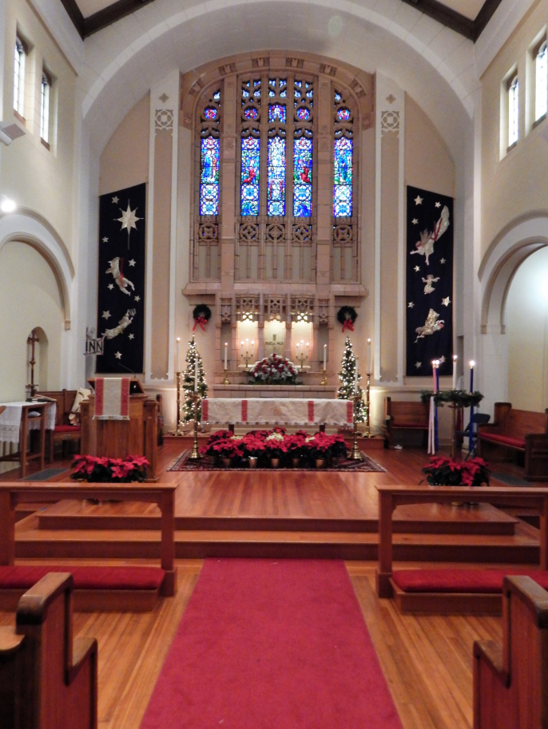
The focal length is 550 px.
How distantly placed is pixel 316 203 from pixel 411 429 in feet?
17.5

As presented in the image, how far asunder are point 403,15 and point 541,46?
3665 millimetres

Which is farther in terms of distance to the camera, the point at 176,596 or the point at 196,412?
the point at 196,412

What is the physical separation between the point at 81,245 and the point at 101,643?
8.40 meters

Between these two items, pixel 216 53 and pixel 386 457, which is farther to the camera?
pixel 216 53

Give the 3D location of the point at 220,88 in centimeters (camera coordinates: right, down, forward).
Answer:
(-118, -615, 1217)

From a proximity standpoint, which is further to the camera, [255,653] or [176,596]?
[176,596]

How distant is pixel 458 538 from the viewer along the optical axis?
4785mm

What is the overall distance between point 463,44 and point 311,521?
927 cm

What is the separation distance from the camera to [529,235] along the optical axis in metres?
7.82

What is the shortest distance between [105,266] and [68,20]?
437 centimetres

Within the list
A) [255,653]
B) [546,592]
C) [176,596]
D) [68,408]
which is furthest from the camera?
[68,408]

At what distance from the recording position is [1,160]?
274 inches

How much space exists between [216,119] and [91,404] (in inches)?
334

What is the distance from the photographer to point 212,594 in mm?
3904

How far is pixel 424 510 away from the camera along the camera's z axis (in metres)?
5.33

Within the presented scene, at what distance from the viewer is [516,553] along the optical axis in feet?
15.0

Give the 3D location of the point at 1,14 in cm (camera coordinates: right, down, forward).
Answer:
(-325, -417, 651)

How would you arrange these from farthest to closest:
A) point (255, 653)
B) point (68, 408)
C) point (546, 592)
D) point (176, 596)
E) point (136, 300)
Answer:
1. point (136, 300)
2. point (68, 408)
3. point (176, 596)
4. point (255, 653)
5. point (546, 592)

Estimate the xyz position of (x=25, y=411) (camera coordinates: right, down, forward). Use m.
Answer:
(-3.16, 0.60, 6.93)

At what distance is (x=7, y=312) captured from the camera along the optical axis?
25.5 ft

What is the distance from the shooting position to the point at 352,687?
2735 mm

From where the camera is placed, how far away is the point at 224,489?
6276mm
